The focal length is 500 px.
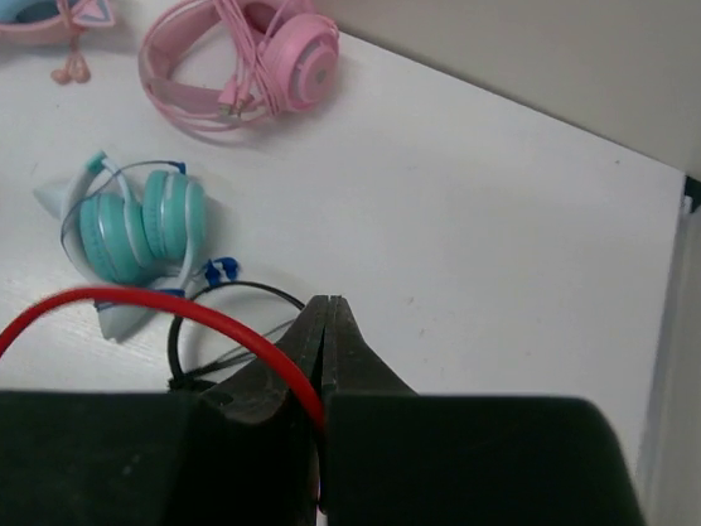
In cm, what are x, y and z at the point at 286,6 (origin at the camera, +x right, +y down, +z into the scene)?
(-6.7, -26.9, 50.6)

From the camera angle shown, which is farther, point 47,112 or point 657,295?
point 657,295

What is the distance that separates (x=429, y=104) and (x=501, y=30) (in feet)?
0.390

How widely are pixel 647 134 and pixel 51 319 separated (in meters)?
0.712

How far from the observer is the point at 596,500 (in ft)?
0.099

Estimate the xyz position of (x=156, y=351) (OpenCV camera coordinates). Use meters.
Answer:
(-0.196, 0.089, 0.503)

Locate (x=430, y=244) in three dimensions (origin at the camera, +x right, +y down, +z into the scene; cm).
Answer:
(9.2, -2.2, 56.9)

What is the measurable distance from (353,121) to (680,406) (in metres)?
0.506

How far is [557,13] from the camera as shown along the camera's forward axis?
489 millimetres

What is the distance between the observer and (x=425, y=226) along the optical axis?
57.4cm

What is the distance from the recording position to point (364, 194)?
22.59 inches

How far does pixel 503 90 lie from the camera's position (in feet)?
2.052

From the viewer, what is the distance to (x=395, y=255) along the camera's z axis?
1.840 feet

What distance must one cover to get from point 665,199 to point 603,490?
71.6 cm

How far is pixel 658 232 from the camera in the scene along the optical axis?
0.613m

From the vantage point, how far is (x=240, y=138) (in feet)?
1.873

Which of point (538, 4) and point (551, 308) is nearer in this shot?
point (538, 4)

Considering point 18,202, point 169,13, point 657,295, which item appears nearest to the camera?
point 18,202

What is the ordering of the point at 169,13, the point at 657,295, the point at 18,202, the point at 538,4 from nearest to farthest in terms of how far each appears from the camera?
the point at 538,4 → the point at 18,202 → the point at 169,13 → the point at 657,295

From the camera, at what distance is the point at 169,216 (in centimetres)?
46.1

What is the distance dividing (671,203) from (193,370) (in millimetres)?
610

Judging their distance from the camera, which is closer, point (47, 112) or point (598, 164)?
point (47, 112)

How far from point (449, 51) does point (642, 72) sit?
213mm
